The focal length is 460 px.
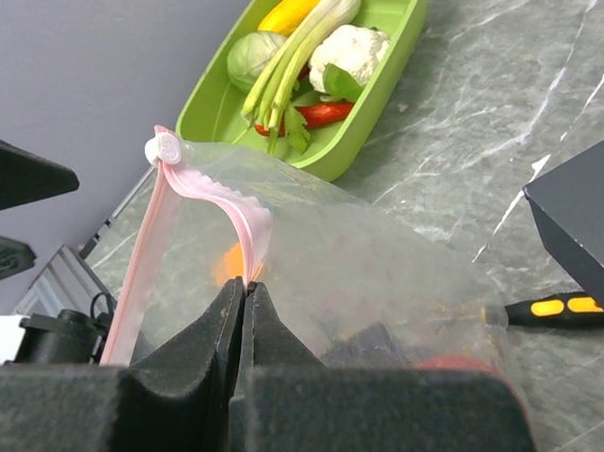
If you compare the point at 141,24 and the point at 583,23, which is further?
the point at 141,24

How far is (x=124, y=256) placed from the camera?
26.91 inches

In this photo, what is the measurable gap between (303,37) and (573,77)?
0.319 meters

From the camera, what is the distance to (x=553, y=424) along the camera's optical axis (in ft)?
1.221

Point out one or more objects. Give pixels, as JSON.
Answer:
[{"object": "small white slider", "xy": [160, 146]}, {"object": "zipper", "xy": [230, 195]}]

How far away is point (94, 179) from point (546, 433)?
27.61 inches

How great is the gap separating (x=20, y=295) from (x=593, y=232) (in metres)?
0.827

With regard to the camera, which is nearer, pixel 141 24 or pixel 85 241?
pixel 141 24

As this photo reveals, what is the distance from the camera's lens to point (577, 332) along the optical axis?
395 millimetres

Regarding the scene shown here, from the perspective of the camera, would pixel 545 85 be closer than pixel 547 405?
No

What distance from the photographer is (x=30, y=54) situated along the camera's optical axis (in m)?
0.608

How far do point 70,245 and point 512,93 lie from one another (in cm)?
70.0

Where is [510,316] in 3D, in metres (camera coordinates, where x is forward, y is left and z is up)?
(0.408, -0.177, -0.078)

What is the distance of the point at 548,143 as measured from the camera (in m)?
0.484

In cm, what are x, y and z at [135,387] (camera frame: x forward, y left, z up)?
(3.7, 1.4, -1.4)

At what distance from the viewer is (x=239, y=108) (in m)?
0.713

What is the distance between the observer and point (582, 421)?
1.200ft

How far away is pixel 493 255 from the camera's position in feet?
1.489
